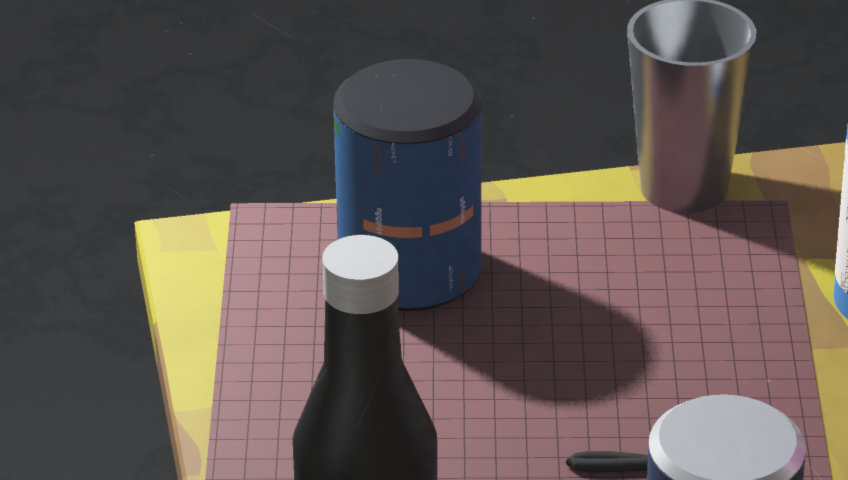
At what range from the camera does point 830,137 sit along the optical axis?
3.03m

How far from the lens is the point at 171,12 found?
10.588ft

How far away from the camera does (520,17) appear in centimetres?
321.3

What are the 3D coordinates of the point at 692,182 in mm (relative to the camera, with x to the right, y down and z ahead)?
(142, -30, 1654)

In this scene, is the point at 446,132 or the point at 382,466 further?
the point at 446,132

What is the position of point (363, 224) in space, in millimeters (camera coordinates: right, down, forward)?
(-30, -8, 1572)

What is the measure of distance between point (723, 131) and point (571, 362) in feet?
0.53

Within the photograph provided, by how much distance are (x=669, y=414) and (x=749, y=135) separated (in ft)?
5.64

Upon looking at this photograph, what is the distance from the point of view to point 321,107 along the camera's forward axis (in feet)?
10.11

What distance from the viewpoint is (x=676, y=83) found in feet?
5.29

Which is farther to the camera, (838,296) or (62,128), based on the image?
(62,128)

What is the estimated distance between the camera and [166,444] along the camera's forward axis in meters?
2.66

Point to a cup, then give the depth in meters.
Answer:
(688, 98), 1.616 meters

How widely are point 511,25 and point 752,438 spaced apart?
6.247 ft

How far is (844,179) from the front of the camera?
1560mm

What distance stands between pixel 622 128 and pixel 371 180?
151.0 centimetres

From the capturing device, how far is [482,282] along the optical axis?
1619 millimetres

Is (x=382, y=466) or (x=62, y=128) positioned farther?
(x=62, y=128)
